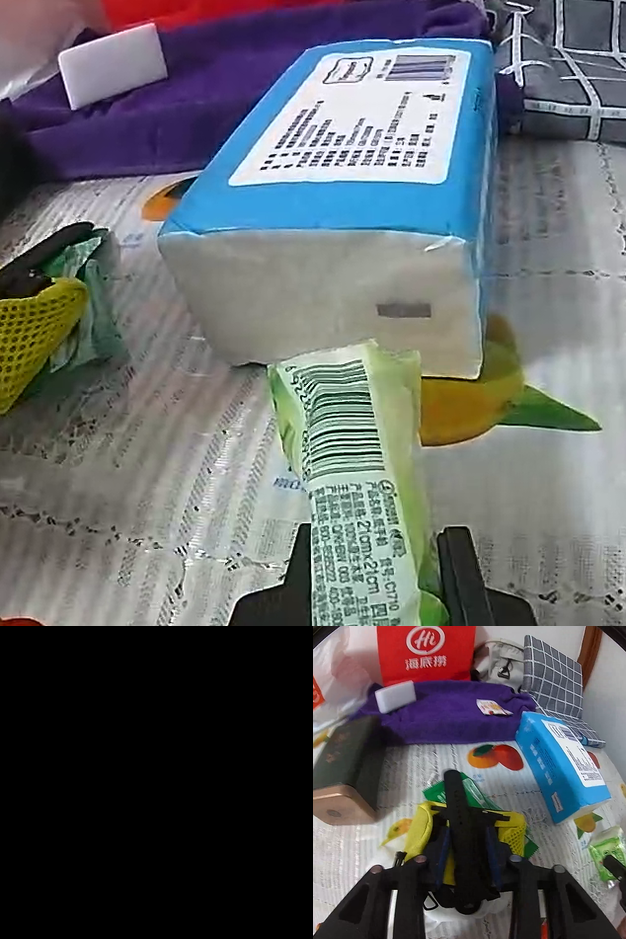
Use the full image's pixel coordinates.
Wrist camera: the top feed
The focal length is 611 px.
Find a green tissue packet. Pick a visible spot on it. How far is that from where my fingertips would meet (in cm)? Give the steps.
Where the fingertips would meet: pixel (388, 558), depth ≈ 12.9 cm
Green tissue packet: pixel (362, 508), depth ≈ 9.4 cm
Ahead = object depth − fingertip depth = 9.4 − 12.9 = -3.5 cm
Right of the fingertips ≈ -0.4 cm
Down from the fingertips ≈ -1.8 cm
Distance = √(ahead² + right² + down²) = √((-3.5)² + (-0.4)² + (-1.8)²) = 4.0 cm
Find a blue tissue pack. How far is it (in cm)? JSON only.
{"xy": [343, 192], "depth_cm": 15.6}
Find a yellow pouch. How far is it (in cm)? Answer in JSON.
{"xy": [17, 340], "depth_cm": 18.1}
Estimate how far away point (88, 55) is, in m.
0.370
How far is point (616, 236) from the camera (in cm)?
22.1
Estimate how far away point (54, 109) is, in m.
0.391
